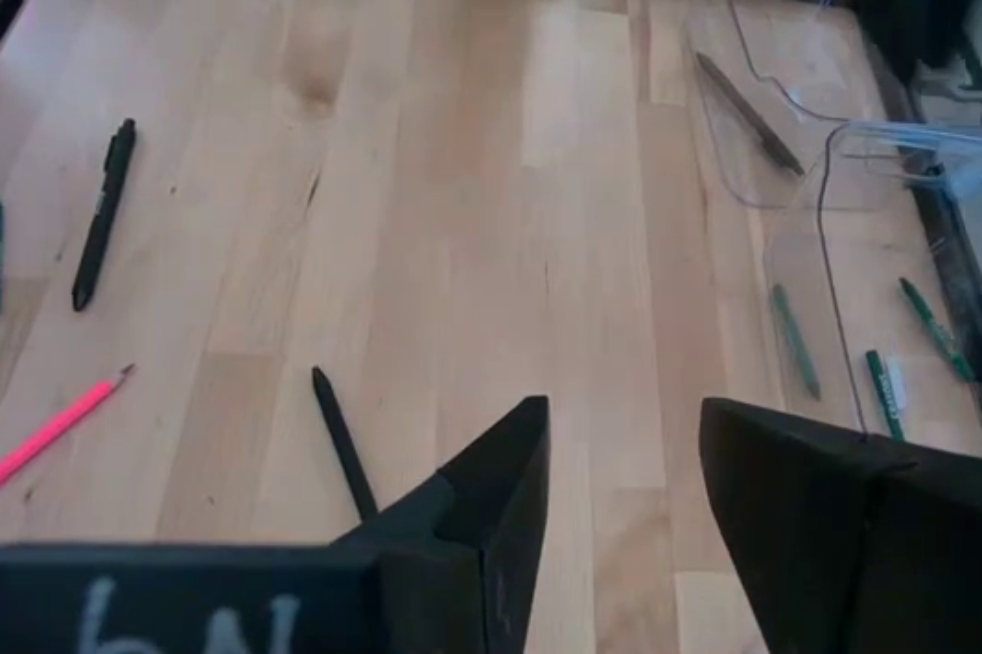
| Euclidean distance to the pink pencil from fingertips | 36.5 centimetres. |
